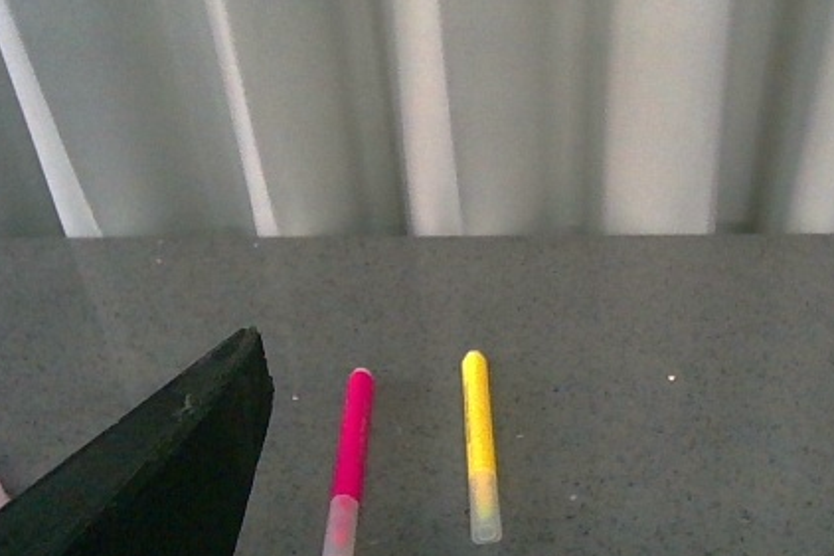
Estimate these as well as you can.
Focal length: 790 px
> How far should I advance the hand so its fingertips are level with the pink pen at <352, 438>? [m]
Looking down the gripper's axis, the fingertips are behind the pink pen at <352, 438> by 0.238 m.
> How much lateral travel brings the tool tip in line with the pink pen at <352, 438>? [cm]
Measured left/right from the fingertips, the pink pen at <352, 438> sits 10.1 cm to the left.
